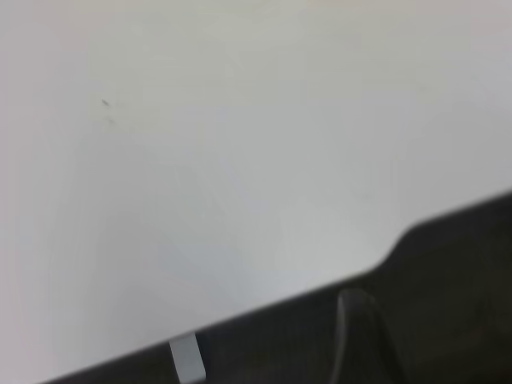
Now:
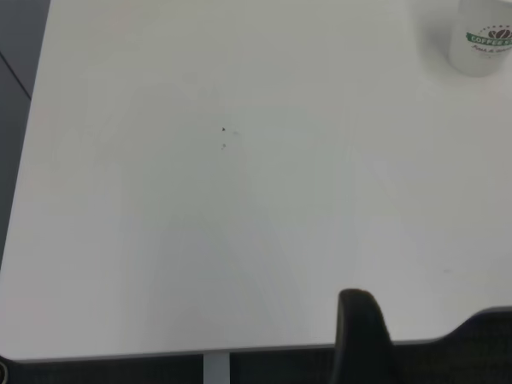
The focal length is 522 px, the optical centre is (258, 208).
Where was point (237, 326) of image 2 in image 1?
[172, 308]
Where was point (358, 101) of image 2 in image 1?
[237, 36]
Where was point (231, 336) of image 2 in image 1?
[169, 320]
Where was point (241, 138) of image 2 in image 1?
[123, 107]
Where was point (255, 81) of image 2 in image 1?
[120, 38]
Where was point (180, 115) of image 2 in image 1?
[48, 97]
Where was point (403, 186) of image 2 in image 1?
[303, 117]
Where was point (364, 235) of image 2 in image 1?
[277, 180]
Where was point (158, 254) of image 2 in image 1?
[68, 257]
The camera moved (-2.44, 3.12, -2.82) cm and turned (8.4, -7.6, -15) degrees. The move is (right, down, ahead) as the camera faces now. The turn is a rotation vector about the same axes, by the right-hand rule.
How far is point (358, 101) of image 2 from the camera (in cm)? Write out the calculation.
In image 1: (237, 36)
Lens distortion: small
Without the rotation = (237, 36) rotated by (-8.4, 7.6, 15) degrees = (340, 125)
Parallax in y = 125 - 101 = 24 px
Pixels from centre = 125 - 208 = -83 px
Depth = (focal length * move down - pixels from centre * move ahead) / parallax = (522 * 3.12 - (-83) * (-2.82)) / 24 = (1628.64 - 234.06) / 24 = 1394.58 / 24 = 58.1 cm
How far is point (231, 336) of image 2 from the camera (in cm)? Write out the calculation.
In image 1: (169, 320)
Lens distortion: small
Without the rotation = (169, 320) rotated by (-8.4, 7.6, 15) degrees = (200, 381)
Parallax in y = 381 - 336 = 45 px
Pixels from centre = 381 - 208 = 173 px
Depth = (focal length * move down - pixels from centre * move ahead) / parallax = (522 * 3.12 - 173 * (-2.82)) / 45 = (1628.64 - (-487.86)) / 45 = 2116.5 / 45 = 47.0 cm
